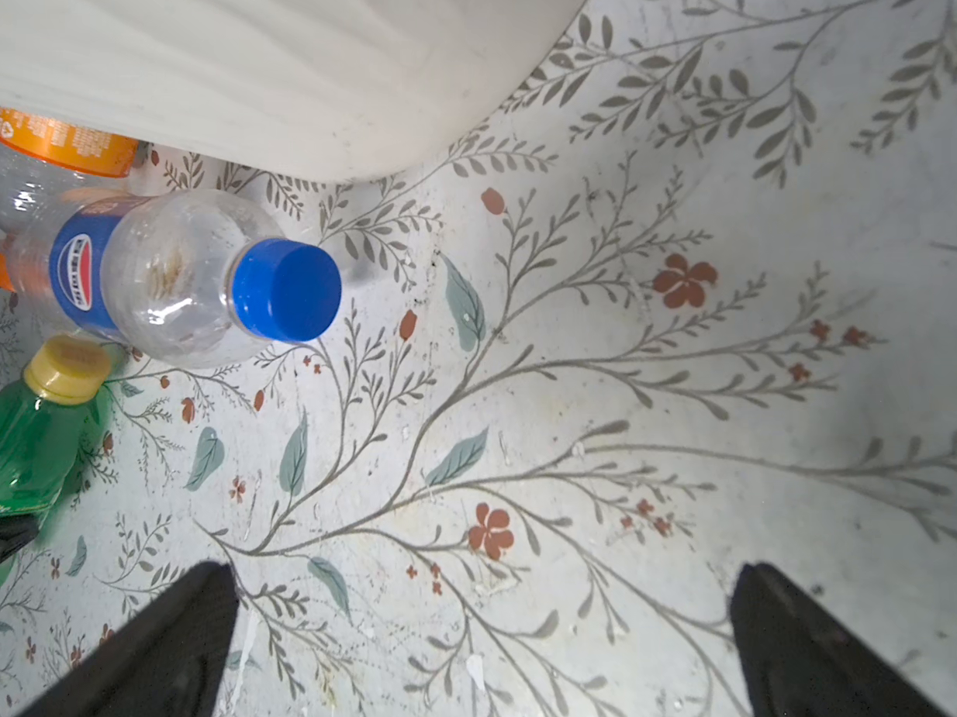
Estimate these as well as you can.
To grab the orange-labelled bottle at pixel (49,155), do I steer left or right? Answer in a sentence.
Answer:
The side of the gripper that the orange-labelled bottle at pixel (49,155) is on is the left.
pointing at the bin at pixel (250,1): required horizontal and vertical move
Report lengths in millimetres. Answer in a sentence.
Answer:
To aim the arm at the bin at pixel (250,1), jog it 43 mm left and 89 mm up.
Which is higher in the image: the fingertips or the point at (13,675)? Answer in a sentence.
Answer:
The fingertips are higher in the image.
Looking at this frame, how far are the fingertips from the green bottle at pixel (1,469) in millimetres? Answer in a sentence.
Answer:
The gap between the jaw tips and the green bottle at pixel (1,469) is about 274 mm.
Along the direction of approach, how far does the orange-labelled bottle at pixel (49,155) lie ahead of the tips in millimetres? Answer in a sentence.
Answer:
The orange-labelled bottle at pixel (49,155) lies ahead of the gripper tips, along the gripper axis, by 185 mm.
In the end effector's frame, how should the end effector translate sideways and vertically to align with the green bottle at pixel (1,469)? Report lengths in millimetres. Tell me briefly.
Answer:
You'd move 226 mm left and 92 mm down.
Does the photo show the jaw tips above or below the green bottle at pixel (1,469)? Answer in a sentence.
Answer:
The jaw tips appear below the green bottle at pixel (1,469) in the photo.
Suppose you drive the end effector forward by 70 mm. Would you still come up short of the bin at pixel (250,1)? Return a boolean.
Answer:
False
